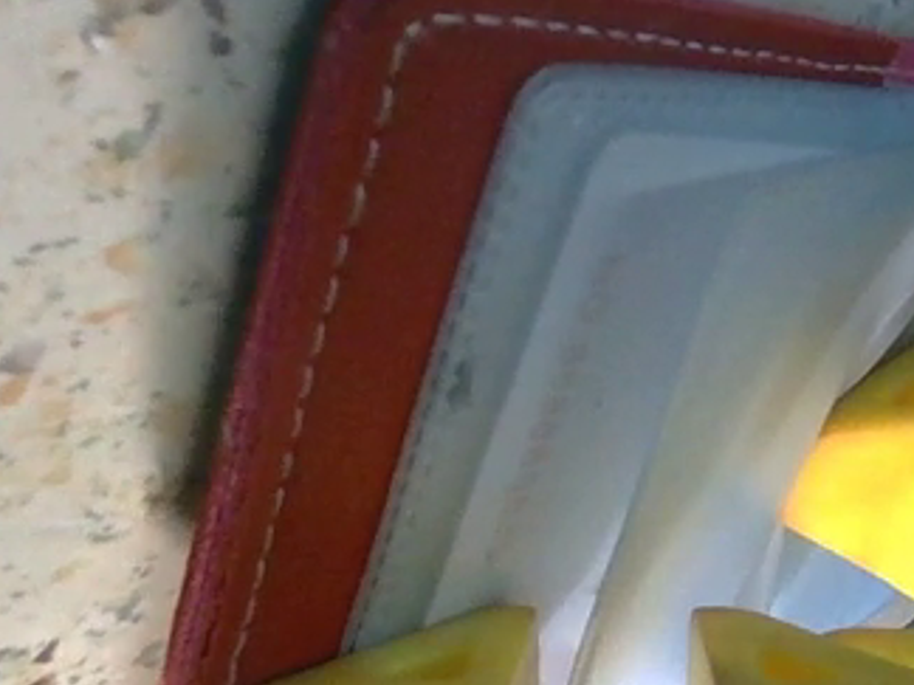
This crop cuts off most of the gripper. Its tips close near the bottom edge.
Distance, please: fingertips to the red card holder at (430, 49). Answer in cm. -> 5.8
